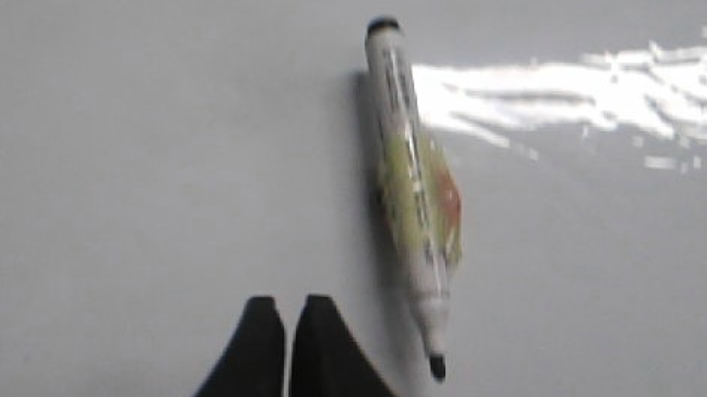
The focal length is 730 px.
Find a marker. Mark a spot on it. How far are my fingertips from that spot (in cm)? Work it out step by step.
Where the fingertips would meet: at (286, 349), depth ≈ 11.6 cm
Marker: at (419, 193), depth ≈ 25.7 cm
Ahead = object depth - fingertip depth = 25.7 - 11.6 = 14.1 cm
Right of the fingertips ≈ 4.6 cm
Down from the fingertips ≈ -1.4 cm
Distance = √(ahead² + right² + down²) = √(14.1² + 4.6² + (-1.4)²) = 14.9 cm
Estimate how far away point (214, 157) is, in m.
0.289
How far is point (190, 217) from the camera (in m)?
0.280
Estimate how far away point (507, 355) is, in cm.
25.9
